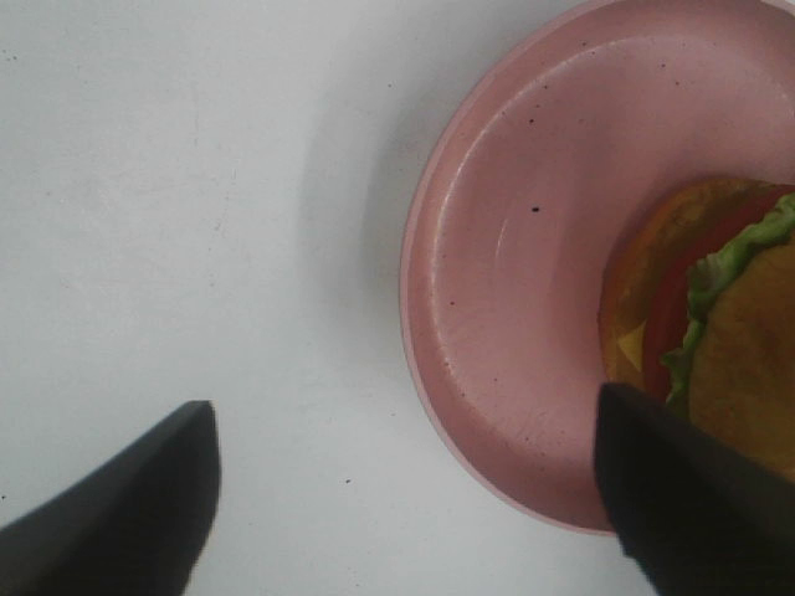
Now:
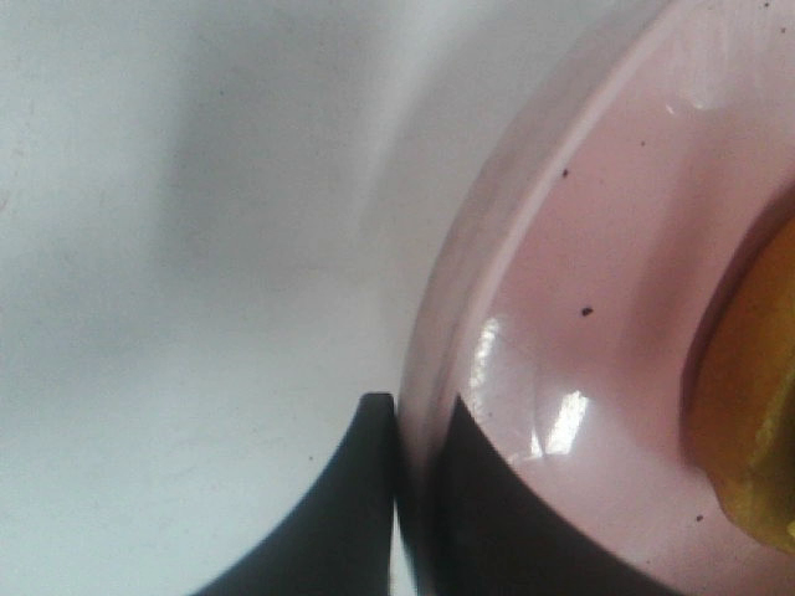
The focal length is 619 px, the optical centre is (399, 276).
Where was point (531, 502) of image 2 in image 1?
on the gripper
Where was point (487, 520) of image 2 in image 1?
on the gripper
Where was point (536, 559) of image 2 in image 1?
on the gripper
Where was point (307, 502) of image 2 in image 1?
on the gripper
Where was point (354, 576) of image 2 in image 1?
on the gripper
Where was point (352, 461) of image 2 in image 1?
on the gripper
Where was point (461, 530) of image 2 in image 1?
on the gripper
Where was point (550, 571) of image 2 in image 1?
on the gripper
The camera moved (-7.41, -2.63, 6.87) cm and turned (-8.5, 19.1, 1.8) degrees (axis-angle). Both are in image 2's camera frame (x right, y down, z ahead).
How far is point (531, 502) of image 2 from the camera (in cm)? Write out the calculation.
Match in image 1: it moves with the camera, so can't triangulate
Depth by eye ≈ 8.1 cm
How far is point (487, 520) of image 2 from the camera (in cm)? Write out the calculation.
Match in image 1: it moves with the camera, so can't triangulate
Depth by eye ≈ 7.5 cm
